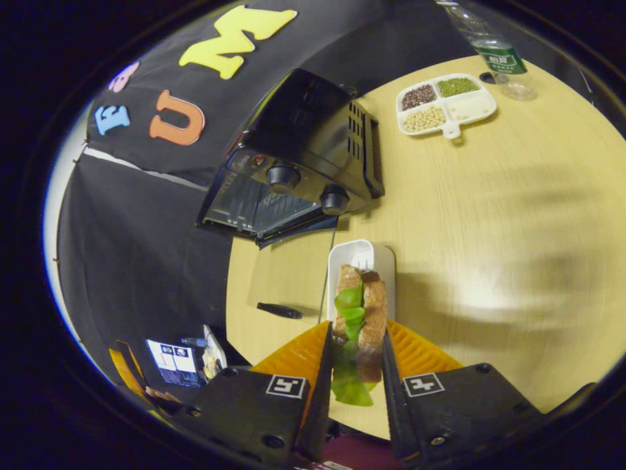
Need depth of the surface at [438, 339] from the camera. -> 16.2 cm
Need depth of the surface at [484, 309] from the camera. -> 13.6 cm
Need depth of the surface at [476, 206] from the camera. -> 17.1 cm
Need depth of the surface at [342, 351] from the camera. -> 10.4 cm
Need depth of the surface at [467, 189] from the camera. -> 18.4 cm
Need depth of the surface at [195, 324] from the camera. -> 113.0 cm
